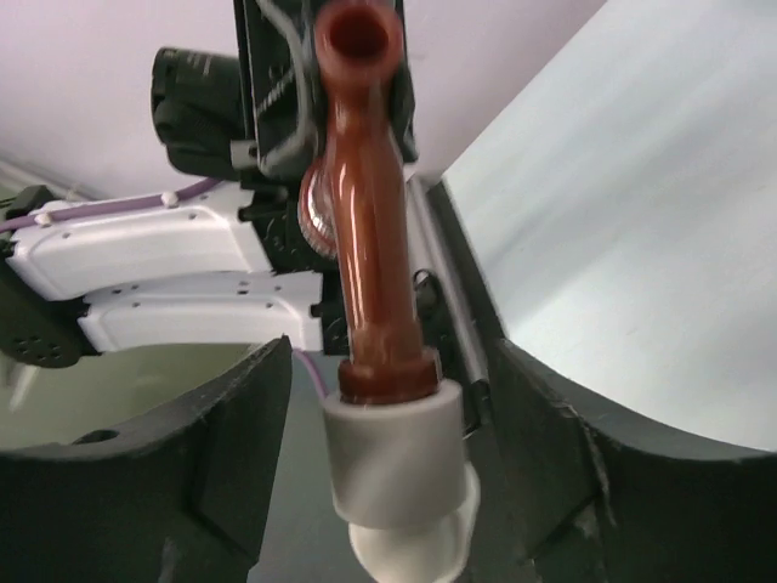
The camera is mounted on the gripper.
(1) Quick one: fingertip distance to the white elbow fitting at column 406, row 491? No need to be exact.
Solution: Around 5 cm
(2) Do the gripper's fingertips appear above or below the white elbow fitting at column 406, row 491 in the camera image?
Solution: Above
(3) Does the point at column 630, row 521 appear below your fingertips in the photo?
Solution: Yes
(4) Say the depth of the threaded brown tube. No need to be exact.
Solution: Around 12 cm
